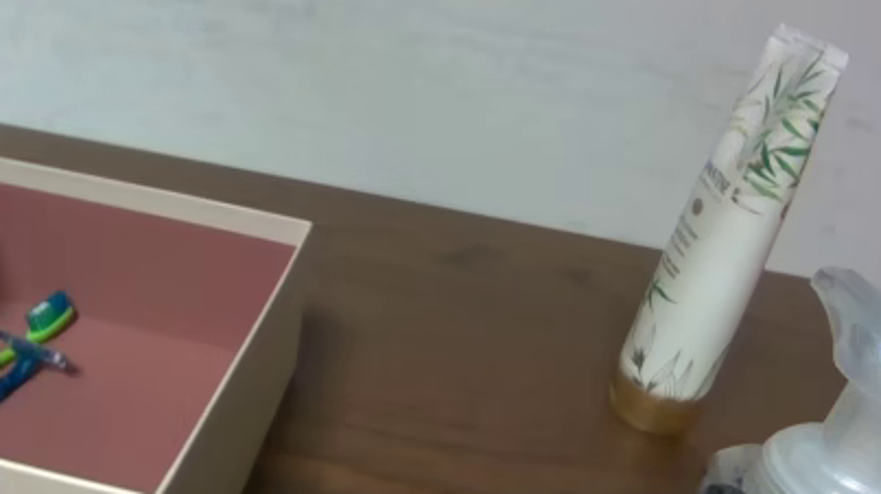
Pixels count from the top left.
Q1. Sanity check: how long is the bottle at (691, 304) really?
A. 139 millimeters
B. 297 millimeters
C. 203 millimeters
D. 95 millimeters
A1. C.

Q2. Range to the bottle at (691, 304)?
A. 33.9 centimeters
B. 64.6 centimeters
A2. A.

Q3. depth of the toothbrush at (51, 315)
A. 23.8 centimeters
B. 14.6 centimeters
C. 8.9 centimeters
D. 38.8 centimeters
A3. D.

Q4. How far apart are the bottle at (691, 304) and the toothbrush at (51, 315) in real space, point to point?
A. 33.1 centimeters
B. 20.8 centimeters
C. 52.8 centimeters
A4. A.

